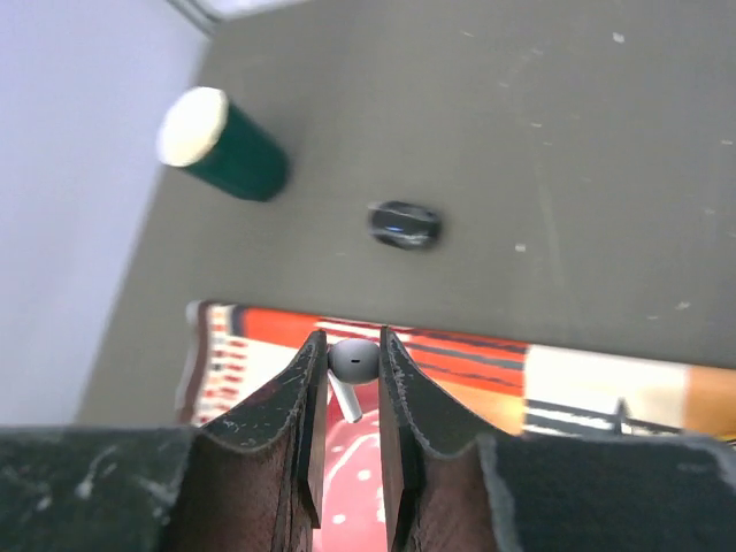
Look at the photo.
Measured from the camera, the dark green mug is 40.6 centimeters away.
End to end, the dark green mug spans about 13.2 centimeters.
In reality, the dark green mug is 7.5 centimeters wide.
